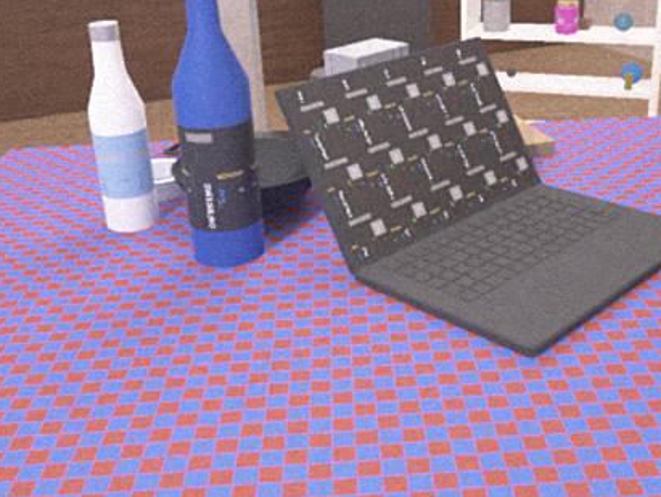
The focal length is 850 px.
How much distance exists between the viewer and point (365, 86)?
0.89 meters

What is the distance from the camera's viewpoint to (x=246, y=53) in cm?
248.3

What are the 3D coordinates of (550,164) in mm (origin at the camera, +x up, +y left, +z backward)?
(111, -290, -1108)

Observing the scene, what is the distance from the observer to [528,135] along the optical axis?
115.5cm

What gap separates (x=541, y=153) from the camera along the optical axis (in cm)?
113.4

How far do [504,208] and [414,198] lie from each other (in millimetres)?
121

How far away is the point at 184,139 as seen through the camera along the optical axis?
83.9cm

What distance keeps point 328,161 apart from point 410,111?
0.13 meters

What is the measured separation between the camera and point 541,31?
2.68 meters

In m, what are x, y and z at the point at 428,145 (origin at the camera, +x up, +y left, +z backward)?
(0.113, -0.108, -0.926)

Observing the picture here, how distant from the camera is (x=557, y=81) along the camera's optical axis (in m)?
2.75

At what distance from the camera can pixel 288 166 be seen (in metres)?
1.08

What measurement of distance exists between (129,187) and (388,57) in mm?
370

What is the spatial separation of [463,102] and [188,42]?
33.3 centimetres

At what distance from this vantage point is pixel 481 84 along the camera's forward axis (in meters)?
1.00

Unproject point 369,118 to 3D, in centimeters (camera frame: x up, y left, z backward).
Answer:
(13.7, -4.1, -88.6)
